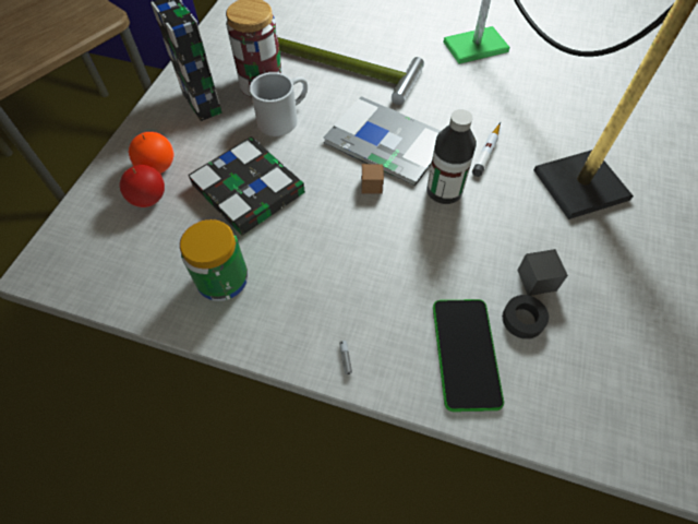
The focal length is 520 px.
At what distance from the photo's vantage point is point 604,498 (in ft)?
3.783

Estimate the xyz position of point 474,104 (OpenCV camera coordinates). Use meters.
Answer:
(0.230, -0.288, 0.942)

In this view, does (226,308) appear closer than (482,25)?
Yes

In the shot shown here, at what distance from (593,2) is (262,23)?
0.741 m

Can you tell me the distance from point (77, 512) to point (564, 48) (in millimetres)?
1327

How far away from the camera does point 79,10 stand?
1359mm

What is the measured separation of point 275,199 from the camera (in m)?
0.796

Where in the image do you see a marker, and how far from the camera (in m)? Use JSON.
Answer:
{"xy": [485, 152], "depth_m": 0.856}

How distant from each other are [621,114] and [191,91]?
2.167 feet

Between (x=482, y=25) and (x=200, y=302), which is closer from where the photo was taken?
(x=200, y=302)

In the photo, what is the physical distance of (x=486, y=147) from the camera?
0.861 m

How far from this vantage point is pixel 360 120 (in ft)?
2.964

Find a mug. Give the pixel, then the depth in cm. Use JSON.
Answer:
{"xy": [280, 110], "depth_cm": 85.7}

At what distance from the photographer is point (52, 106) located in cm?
183.5

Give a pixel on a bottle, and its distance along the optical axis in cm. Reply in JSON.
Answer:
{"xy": [452, 158], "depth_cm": 73.5}

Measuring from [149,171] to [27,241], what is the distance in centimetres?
98.7

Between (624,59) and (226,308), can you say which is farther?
(624,59)

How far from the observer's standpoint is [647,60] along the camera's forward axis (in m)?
0.632

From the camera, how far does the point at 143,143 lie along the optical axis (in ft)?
2.652

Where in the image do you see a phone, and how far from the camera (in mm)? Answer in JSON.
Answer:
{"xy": [467, 356], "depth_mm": 677}

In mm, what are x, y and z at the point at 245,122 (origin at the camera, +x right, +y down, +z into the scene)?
(-184, -248, 920)
